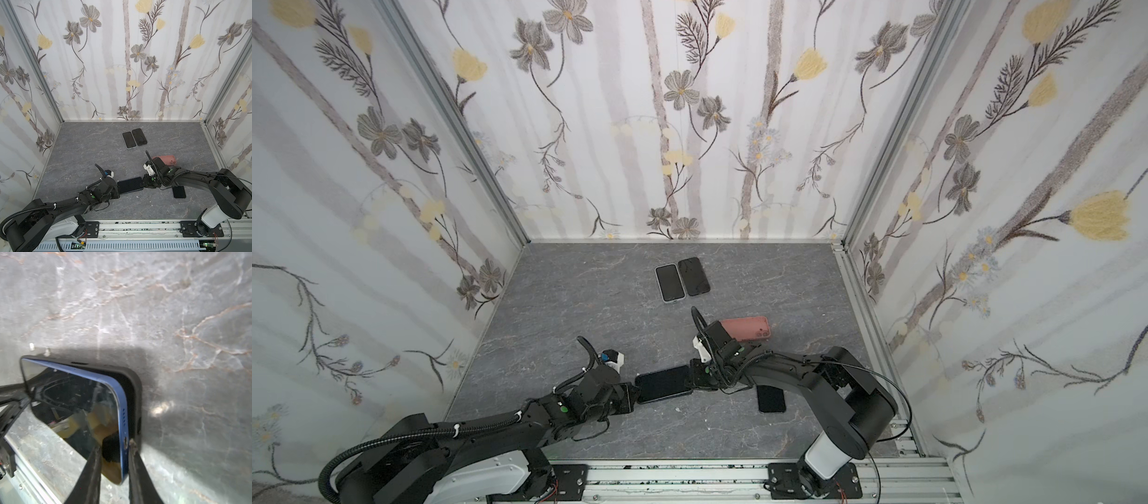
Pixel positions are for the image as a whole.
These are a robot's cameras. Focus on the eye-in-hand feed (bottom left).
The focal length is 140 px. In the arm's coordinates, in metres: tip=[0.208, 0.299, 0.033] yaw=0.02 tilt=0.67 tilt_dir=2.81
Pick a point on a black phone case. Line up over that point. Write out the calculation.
Black phone case: pixel (134, 387)
Going straight down, the gripper lands at: (111, 454)
Offset right in the image: about 0.006 m
Offset up in the image: about 0.040 m
Image right, in the arm's axes = (cos(yaw), sin(yaw)) = (cos(0.02), sin(0.02)) = (1.000, 0.020)
Image up, in the arm's axes = (-sin(yaw), cos(yaw)) = (-0.020, 1.000)
Move = offset right * image right + offset up * image up = 0.006 * (1.000, 0.020) + 0.040 * (-0.020, 1.000) = (0.005, 0.040) m
Goal = tip + move = (0.208, 0.299) + (0.005, 0.040) = (0.213, 0.339) m
Distance to move = sqrt(0.005^2 + 0.040^2) = 0.040 m
Already lined up (within 0.02 m)? 0.040 >= 0.02, so no
